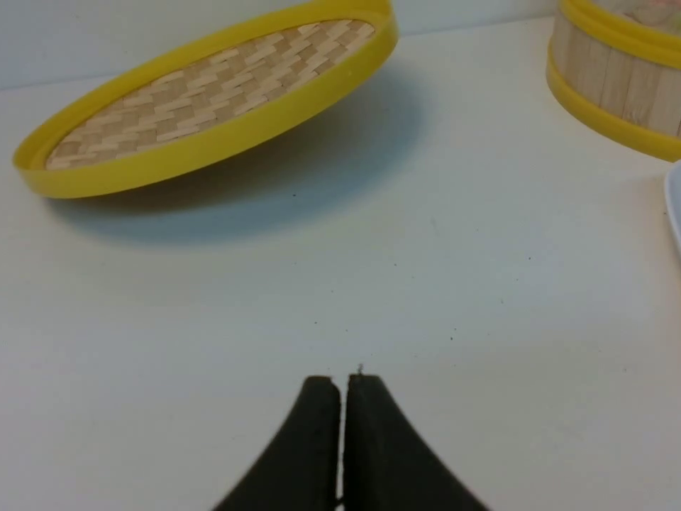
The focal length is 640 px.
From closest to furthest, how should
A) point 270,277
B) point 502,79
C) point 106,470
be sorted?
point 106,470, point 270,277, point 502,79

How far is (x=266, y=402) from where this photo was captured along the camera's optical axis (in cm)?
28.1

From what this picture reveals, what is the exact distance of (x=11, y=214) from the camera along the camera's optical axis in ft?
1.336

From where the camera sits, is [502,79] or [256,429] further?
[502,79]

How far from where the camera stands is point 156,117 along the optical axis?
46.9cm

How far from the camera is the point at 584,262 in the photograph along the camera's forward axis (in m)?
0.334

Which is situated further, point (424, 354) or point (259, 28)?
point (259, 28)

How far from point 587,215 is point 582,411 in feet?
0.443

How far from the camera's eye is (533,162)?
407 mm

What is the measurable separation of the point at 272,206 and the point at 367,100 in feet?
0.465

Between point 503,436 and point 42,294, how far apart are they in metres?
0.249

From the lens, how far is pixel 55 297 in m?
0.345

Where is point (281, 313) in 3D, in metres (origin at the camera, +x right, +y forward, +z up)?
(-0.030, 0.322, -0.029)

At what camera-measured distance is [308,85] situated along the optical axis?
1.055 ft

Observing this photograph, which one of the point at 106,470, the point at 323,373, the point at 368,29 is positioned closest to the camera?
the point at 106,470

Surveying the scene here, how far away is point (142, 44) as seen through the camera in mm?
541

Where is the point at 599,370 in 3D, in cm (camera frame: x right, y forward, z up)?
(11.2, 28.1, -5.0)

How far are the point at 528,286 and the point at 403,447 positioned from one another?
0.826 feet

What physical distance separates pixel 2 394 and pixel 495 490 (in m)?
0.223

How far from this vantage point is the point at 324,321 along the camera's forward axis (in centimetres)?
31.6

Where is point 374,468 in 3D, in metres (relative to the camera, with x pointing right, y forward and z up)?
(0.004, 0.082, -0.027)

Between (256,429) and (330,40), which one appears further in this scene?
(330,40)

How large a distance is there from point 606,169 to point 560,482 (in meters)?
0.219
